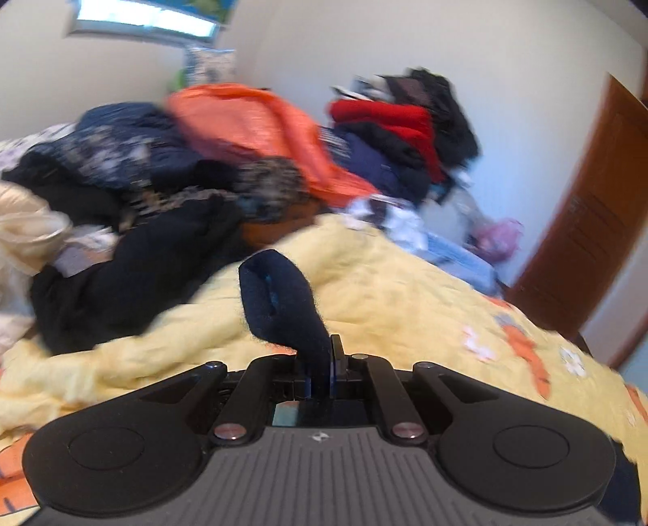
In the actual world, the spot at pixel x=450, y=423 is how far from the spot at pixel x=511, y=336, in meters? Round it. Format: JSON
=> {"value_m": 0.51}
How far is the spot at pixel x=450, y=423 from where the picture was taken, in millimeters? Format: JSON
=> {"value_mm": 61}
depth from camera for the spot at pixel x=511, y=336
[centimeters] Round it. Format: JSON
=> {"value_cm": 46}
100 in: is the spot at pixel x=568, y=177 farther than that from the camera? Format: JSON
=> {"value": false}
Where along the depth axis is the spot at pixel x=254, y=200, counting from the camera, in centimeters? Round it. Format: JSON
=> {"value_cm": 47}
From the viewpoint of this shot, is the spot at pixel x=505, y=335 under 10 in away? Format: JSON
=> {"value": false}
